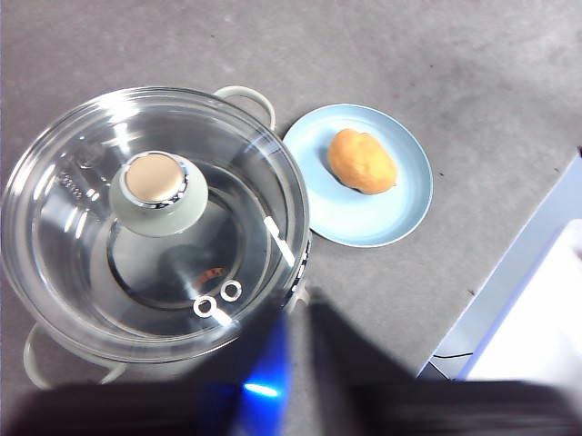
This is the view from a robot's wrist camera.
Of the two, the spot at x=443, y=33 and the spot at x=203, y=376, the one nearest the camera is the spot at x=203, y=376.
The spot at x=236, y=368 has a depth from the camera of 8 cm.
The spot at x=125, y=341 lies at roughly 31 cm from the camera.
